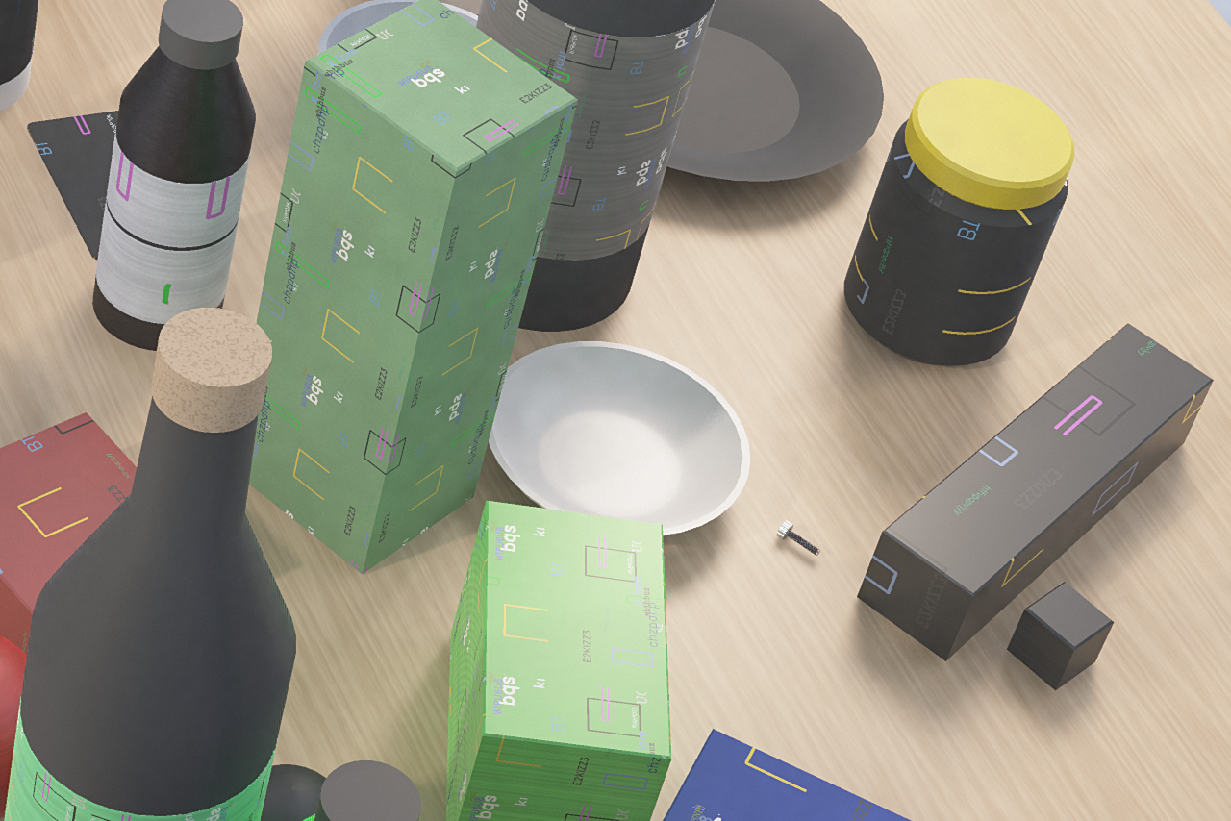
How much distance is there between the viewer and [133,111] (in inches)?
48.15

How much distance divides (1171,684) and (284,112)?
1.473 ft

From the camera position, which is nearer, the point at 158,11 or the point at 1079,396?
the point at 1079,396

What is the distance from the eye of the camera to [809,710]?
4.027 feet

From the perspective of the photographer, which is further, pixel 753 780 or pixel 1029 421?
pixel 1029 421

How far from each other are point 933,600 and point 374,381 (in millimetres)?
236

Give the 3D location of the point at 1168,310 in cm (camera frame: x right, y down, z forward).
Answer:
(24.3, -4.4, 144.2)

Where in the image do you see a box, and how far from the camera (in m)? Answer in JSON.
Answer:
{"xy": [400, 274], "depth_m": 1.134}

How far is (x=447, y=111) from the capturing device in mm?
1112

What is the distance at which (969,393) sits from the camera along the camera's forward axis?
137.4cm

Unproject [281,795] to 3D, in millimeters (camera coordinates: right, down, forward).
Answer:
(-111, 128, 1092)

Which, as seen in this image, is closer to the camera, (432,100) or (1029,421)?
(432,100)

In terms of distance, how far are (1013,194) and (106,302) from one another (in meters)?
0.362

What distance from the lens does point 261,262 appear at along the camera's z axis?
1.339m

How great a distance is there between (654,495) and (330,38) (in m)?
0.264

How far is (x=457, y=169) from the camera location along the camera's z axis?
1.092 metres

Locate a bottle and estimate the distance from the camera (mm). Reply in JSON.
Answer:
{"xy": [175, 175], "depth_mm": 1227}

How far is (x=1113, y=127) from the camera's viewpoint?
60.20 inches

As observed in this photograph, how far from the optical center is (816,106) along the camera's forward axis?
58.26 inches
